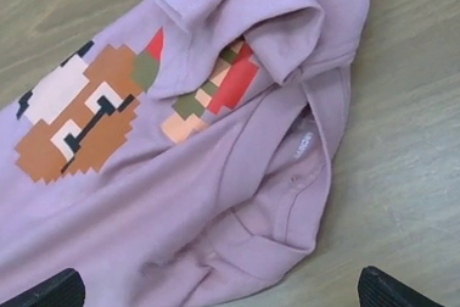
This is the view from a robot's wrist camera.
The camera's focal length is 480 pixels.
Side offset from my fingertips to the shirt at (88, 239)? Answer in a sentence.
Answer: The lateral offset of the shirt from the gripper fingertips is 8.6 cm left.
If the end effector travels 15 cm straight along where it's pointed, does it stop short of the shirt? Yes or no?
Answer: no
